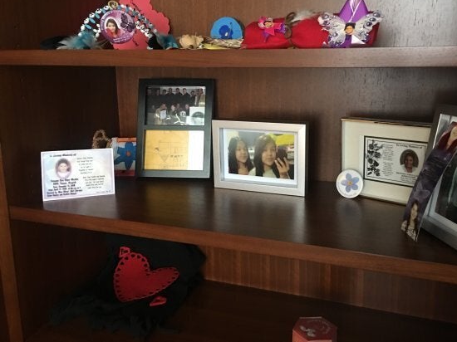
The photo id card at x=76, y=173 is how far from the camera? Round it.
1.3 m

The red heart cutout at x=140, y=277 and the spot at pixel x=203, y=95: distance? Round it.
0.4 m

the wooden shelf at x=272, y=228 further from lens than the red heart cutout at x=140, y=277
No

